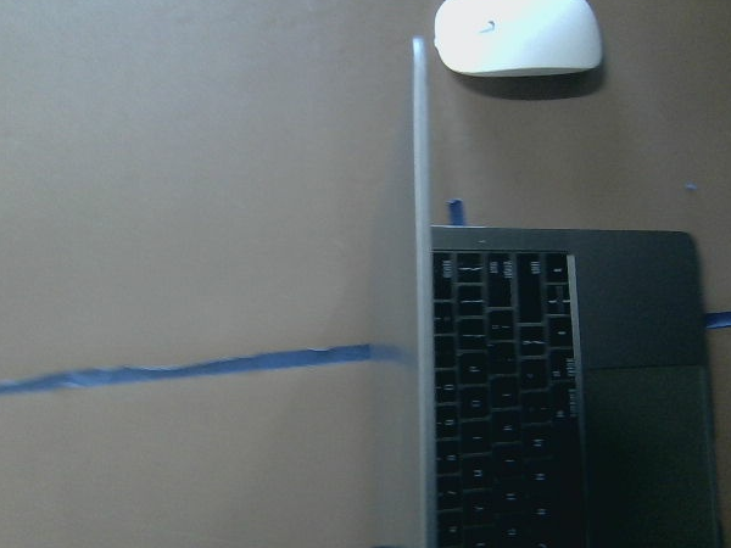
- how far away is point [280, 335] from the camera in this shot
I need it in m. Roughly is fine.
= 0.34
- Where along the depth axis is point [574, 90], counting from the camera? I need it in m. Roughly is fine.
= 0.39
- Does point [513, 174] appear closer to the camera than point [472, 408] in this picture? Return a boolean.
= false
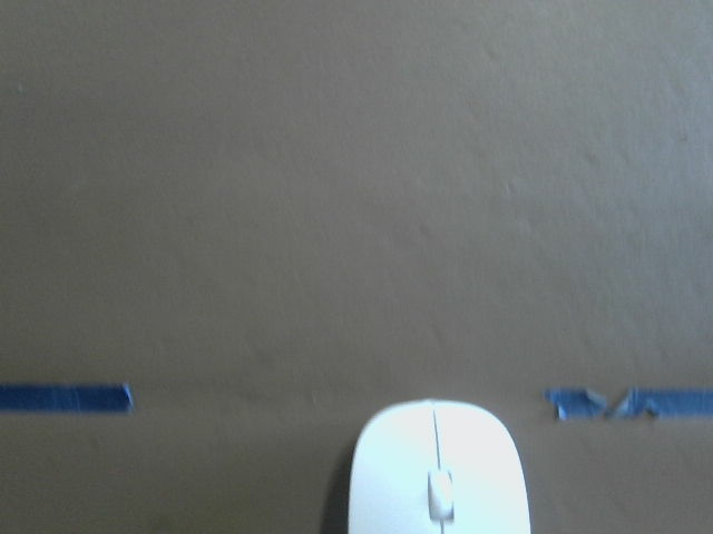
- how far away is point [683, 36] from the camera in this shot
I need it in m. Roughly is fine.
= 0.19
- Where along the depth axis is point [358, 42], counting from the camera? I need it in m. Roughly is fine.
= 0.19
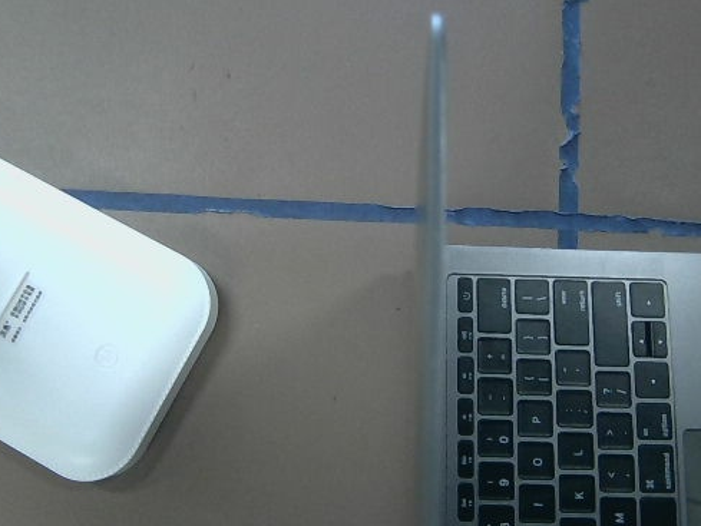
- how far away is point [293, 205] from the camera in this shot
I need it in m. Roughly is fine.
= 0.35
- Where along the depth axis is point [39, 63], counting from the camera? I need it in m. Roughly is fine.
= 0.38
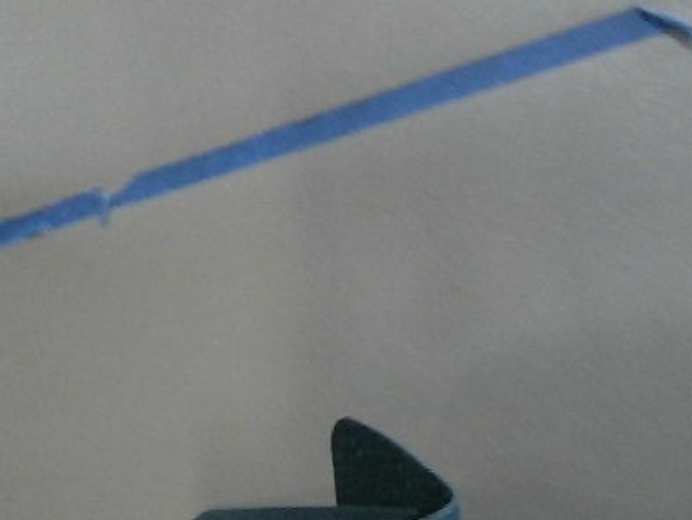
- how far away is point [539, 496] from the camera in this shot
I need it in m. Roughly is fine.
= 0.21
- Where along the depth axis is point [257, 184], counting from the camera? I need it in m. Roughly is fine.
= 0.26
